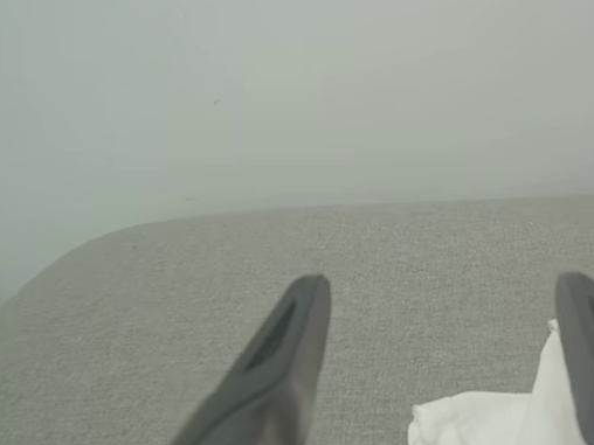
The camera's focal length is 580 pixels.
Is the spot at (128,165) at a shallower depth than the pale wall at (468,1)?
No
What's the distance from my viewpoint to the spot at (35,35)?
648mm
In this picture, how far from the camera is the spot at (66,410)?
319mm
Let me check the distance from the pale wall at (468,1) to the spot at (543,250).
277mm
How far does the spot at (543,250) lie from the point of view of this shot?
346mm
How far back from the lens is the spot at (543,25)?
501mm
Find the distance between the spot at (119,69) and the camera.
642mm
